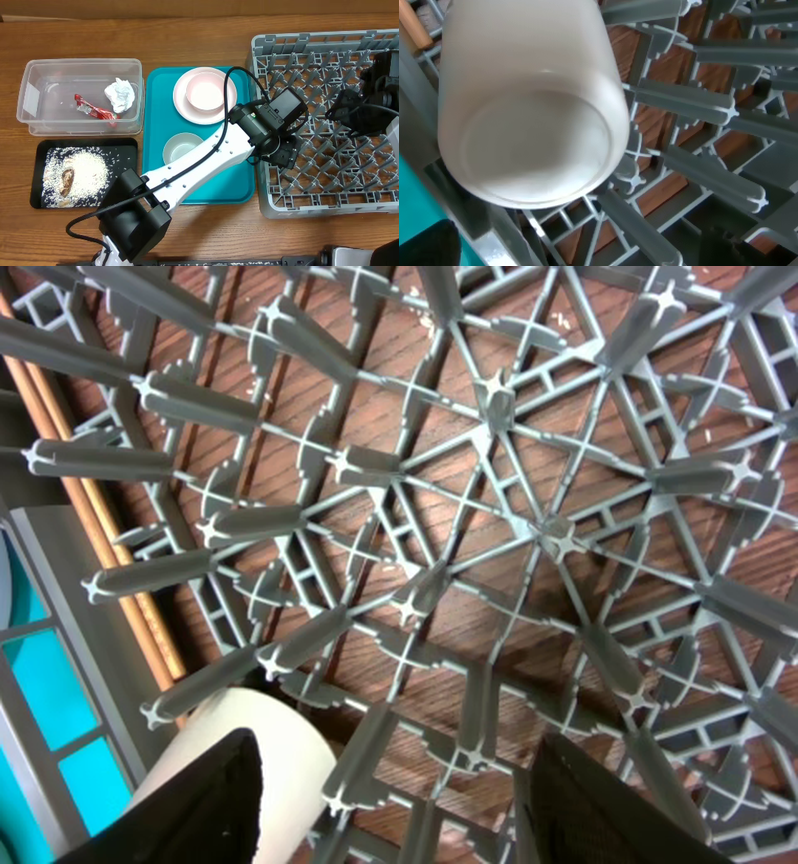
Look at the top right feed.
### In 3D, how far are the fingertips from the cream cup at (528,86)? Round it.
~2 inches

